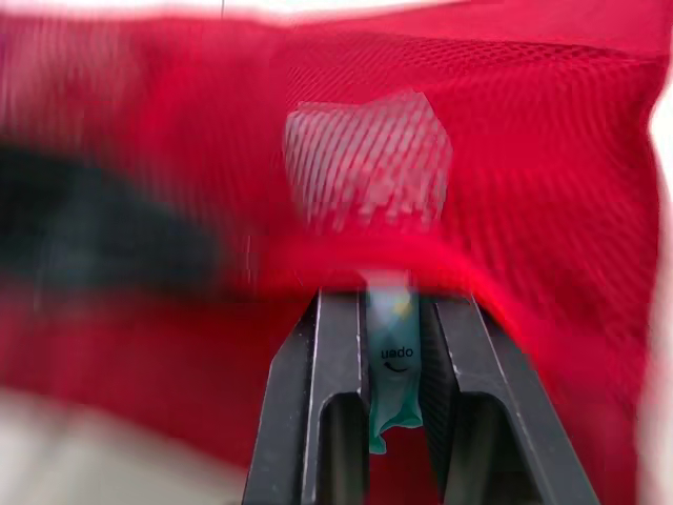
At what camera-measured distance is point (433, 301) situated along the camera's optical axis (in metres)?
0.071

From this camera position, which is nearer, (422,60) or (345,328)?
(345,328)

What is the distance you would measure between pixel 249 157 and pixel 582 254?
99mm

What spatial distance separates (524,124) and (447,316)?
0.083 meters

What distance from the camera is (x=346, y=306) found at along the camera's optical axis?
0.069m

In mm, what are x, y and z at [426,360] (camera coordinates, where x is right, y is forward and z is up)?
(15, 71, -19)

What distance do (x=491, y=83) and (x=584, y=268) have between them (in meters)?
0.069

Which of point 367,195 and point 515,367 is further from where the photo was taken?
point 367,195

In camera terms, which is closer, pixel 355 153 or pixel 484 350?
pixel 484 350

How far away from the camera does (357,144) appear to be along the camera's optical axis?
89 mm

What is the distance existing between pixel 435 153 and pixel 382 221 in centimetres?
2.1

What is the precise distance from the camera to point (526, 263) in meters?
0.100

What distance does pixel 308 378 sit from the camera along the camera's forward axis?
0.200ft

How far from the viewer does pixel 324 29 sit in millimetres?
166

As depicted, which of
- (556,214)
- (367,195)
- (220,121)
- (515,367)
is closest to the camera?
(515,367)

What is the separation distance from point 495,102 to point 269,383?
0.369 feet

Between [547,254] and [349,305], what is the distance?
58 millimetres

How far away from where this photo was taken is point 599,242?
10.1 centimetres

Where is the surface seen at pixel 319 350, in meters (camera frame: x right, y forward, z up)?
(-0.003, 0.063, -0.015)

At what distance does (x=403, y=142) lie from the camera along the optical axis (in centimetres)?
8.8

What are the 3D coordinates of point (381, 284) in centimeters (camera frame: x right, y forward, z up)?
(0.8, 7.4, -0.6)

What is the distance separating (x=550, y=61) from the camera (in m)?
0.133

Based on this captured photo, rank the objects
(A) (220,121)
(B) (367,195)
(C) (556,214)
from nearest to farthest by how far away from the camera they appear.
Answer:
1. (B) (367,195)
2. (C) (556,214)
3. (A) (220,121)
